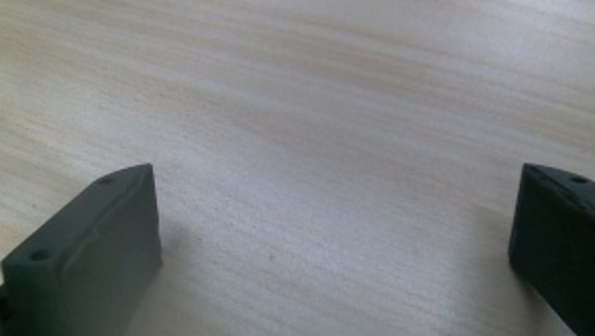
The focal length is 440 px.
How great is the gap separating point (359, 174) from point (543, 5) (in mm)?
92

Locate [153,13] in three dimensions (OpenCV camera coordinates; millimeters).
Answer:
(-48, -52, 147)

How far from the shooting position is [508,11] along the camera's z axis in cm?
14.7

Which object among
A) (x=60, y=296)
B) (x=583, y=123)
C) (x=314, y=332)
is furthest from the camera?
(x=583, y=123)

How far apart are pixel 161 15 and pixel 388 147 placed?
0.087 m

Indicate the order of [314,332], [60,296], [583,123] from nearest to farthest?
[60,296] < [314,332] < [583,123]

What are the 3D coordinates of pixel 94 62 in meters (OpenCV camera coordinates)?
(-0.063, -0.033, 0.137)

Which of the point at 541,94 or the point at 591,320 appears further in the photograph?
the point at 541,94

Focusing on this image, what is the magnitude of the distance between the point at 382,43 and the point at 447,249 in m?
0.068

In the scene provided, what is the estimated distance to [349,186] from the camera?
4.63 inches

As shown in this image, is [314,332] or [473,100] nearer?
[314,332]

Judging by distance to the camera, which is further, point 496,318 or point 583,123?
point 583,123

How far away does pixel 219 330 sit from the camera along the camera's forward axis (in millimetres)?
101

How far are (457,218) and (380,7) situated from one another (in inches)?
3.01

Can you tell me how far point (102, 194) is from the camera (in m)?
0.078

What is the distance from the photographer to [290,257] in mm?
109

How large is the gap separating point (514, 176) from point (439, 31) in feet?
0.176

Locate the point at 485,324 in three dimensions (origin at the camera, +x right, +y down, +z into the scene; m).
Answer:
(0.043, 0.036, 0.102)

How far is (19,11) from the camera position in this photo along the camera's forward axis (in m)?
0.147

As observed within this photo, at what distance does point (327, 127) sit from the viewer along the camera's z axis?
126 mm

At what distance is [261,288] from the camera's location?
10.5 cm

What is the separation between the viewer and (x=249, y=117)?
5.03 inches

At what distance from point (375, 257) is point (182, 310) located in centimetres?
4.8
